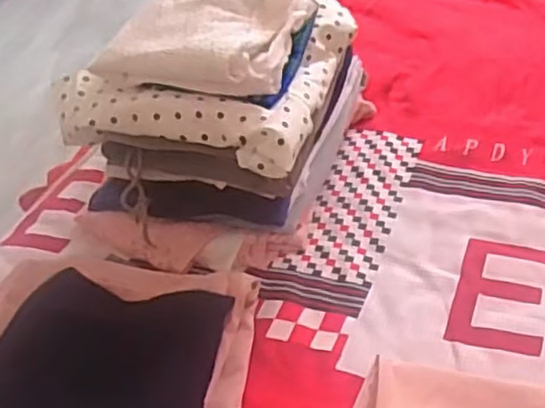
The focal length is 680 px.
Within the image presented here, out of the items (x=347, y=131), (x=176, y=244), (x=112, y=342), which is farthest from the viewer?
(x=347, y=131)

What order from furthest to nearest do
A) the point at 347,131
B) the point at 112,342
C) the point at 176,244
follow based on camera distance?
the point at 347,131
the point at 176,244
the point at 112,342

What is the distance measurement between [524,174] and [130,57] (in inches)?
20.80

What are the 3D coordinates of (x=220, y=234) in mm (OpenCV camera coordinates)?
(-61, 38, 869)

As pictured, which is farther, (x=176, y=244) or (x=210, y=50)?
(x=176, y=244)

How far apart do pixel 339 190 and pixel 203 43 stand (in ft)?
0.92

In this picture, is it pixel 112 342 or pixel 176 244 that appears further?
pixel 176 244

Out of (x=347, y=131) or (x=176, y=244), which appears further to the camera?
(x=347, y=131)

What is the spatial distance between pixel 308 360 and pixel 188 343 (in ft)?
0.42

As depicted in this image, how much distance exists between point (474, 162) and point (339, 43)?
25.1cm

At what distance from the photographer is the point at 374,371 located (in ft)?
2.29

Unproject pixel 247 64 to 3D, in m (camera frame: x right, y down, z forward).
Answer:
(-0.023, -0.150, 0.752)

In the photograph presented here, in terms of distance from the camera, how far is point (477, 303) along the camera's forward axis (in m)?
0.75

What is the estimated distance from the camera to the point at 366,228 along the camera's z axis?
2.847ft

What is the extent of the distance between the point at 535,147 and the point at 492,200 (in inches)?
5.25

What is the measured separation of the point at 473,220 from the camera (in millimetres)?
848

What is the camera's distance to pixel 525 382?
66.8 cm

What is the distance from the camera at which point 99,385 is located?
0.71m

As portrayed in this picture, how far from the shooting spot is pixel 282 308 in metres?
0.79

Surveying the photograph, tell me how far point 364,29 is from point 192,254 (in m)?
0.56

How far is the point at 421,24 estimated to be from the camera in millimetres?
1177

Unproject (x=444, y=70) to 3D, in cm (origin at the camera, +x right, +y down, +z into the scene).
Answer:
(28.0, -21.8, 107.5)

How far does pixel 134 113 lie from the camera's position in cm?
79.0
